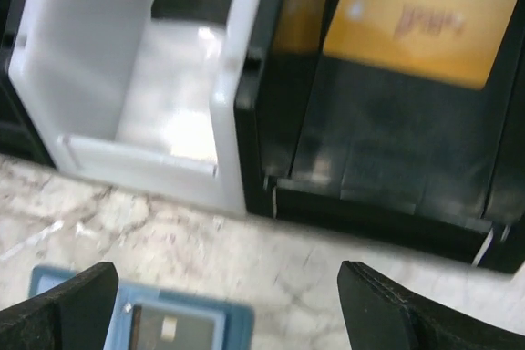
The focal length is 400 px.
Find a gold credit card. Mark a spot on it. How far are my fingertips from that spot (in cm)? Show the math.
Where the fingertips would meet: at (228, 270), depth ≈ 14.9 cm
Gold credit card: at (427, 38), depth ≈ 21.4 cm
Forward = object depth - fingertip depth = 21.4 - 14.9 = 6.5 cm
Right of the fingertips ≈ 10.6 cm
Down from the fingertips ≈ -11.8 cm
Distance = √(forward² + right² + down²) = √(6.5² + 10.6² + (-11.8)²) = 17.1 cm
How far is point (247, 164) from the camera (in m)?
0.175
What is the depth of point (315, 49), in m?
0.218
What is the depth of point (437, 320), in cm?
8.9
